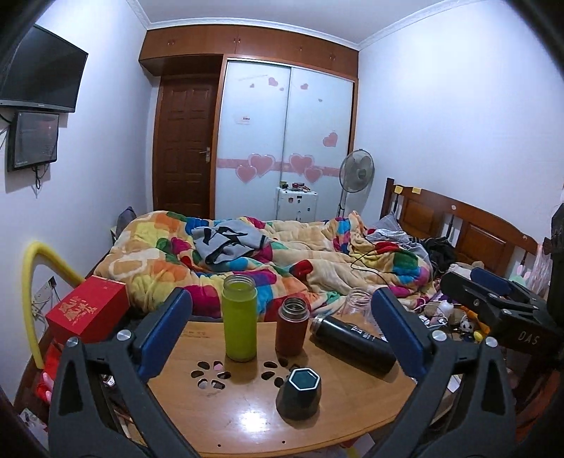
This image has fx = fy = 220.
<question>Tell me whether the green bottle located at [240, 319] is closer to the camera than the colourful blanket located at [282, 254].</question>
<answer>Yes.</answer>
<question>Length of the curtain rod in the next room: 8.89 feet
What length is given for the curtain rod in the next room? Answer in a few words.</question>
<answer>8.89 feet</answer>
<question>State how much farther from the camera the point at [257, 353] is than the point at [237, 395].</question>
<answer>10.7 centimetres.</answer>
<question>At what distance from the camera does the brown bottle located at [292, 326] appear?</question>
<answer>37.1 centimetres.</answer>
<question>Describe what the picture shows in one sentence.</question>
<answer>A bedroom seen from behind a robot or hand-held gripper, with several bottles and containers on a wooden table in front of a bed covered in colourful bedding, and a fan and wardrobe behind it.</answer>
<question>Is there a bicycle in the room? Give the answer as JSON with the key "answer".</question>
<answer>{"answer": "no"}</answer>
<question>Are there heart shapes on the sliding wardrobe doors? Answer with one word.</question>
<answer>Yes</answer>
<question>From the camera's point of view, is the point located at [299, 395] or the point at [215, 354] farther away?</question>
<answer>The point at [215, 354].</answer>
